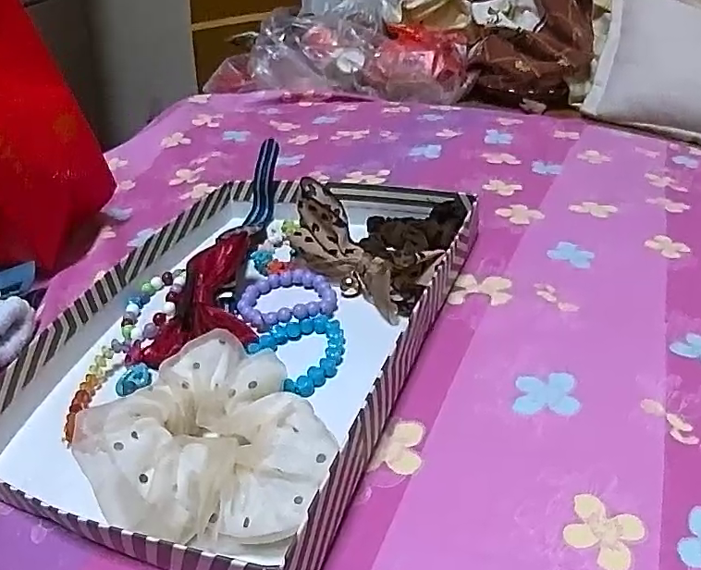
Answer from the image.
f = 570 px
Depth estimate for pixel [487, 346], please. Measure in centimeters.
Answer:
Approximately 32.2 centimeters.
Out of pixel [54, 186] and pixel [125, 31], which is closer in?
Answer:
Pixel [54, 186].
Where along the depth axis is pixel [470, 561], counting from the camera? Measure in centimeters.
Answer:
Approximately 20.4 centimeters.
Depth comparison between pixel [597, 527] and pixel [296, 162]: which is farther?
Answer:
Pixel [296, 162].
